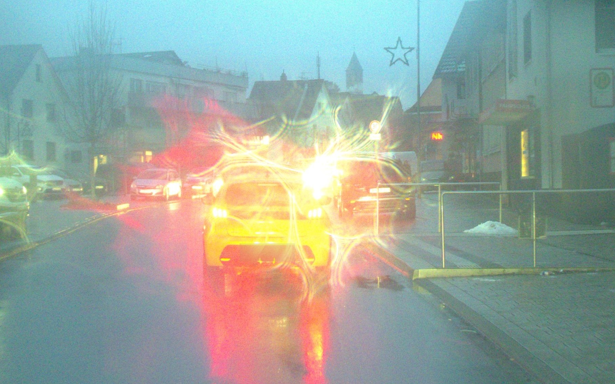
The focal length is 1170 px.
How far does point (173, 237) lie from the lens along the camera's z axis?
14.7m

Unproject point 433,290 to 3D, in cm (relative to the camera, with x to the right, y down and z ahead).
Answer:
(168, 131, 1555)

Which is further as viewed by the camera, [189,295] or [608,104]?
[608,104]

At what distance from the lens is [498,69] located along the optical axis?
45.7m

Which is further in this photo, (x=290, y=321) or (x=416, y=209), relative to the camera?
(x=416, y=209)

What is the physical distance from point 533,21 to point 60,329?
75.4 feet

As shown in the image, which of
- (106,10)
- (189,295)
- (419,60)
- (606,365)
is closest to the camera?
(606,365)

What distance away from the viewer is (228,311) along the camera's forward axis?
1467 centimetres

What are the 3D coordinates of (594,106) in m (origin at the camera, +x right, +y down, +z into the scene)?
(7.00, -2.07, 28.45)

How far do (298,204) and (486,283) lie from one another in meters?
2.59

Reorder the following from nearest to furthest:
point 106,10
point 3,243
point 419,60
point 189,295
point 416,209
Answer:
point 189,295 < point 3,243 < point 416,209 < point 106,10 < point 419,60

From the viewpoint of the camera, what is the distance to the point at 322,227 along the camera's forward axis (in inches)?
585

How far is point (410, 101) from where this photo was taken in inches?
2285

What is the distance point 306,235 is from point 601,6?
1625 centimetres

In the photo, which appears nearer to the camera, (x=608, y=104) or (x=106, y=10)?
(x=608, y=104)

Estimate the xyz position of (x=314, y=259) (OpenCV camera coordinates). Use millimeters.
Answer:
(82, 841, 14732)

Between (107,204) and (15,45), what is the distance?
1561 inches

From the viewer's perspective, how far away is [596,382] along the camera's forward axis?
27.1 ft

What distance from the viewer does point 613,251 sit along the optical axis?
19016 mm

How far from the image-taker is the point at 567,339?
1010 centimetres

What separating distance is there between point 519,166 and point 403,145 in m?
18.6

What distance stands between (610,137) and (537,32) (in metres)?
4.77

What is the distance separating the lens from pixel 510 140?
137 feet
